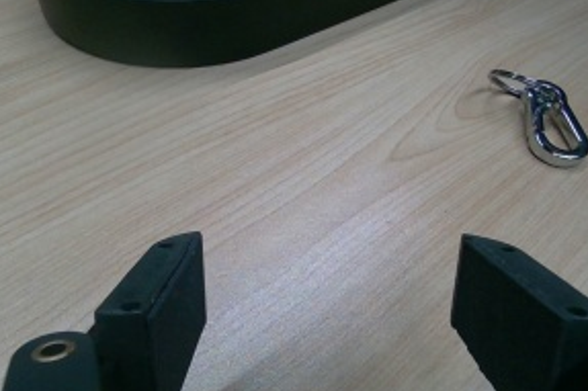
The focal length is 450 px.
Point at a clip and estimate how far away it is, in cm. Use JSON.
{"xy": [548, 119], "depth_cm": 19.6}
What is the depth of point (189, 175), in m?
0.17
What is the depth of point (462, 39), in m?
0.24
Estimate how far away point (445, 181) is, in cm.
17.1
